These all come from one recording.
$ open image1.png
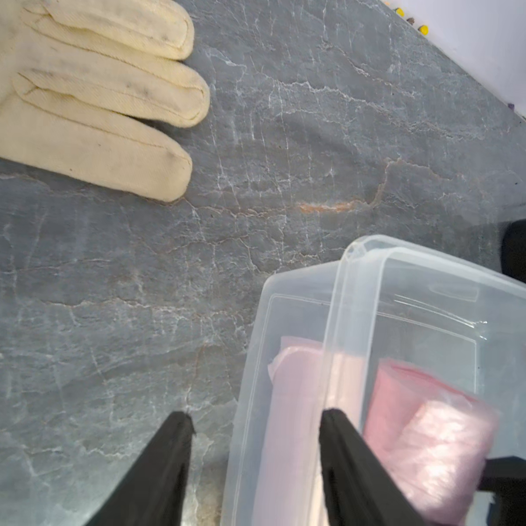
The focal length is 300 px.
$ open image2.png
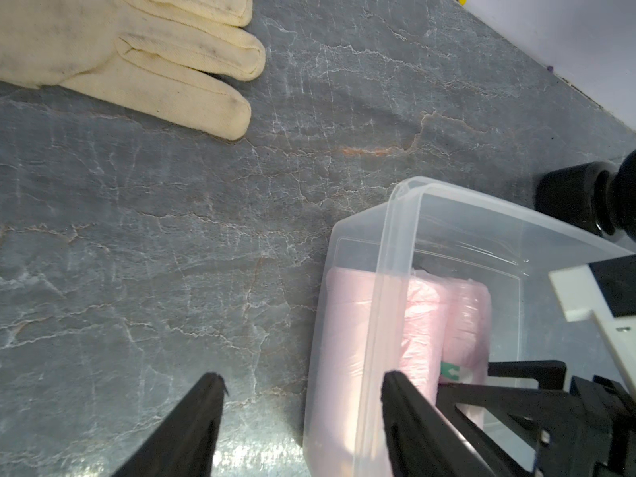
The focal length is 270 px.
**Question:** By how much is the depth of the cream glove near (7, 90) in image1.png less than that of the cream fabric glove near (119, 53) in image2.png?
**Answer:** 2.8 centimeters.

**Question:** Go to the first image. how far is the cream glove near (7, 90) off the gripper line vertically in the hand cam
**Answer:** 9.2 centimeters up.

